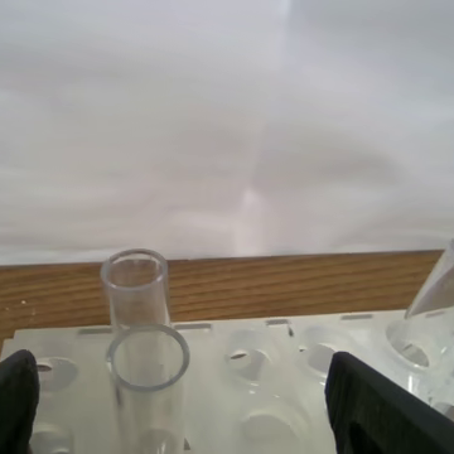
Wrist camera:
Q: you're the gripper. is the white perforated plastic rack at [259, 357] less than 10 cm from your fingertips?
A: yes
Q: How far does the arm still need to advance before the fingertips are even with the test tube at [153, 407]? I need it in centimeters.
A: Something like 1.4 cm.
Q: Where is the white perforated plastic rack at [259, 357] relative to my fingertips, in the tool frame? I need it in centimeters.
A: Move 2.4 cm to the right, 2.3 cm down and 3.2 cm forward.
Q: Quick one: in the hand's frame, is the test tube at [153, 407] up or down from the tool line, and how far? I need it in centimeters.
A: The gripper's vertical error to the test tube at [153, 407], expressed in its own frame, is 2.7 cm down.
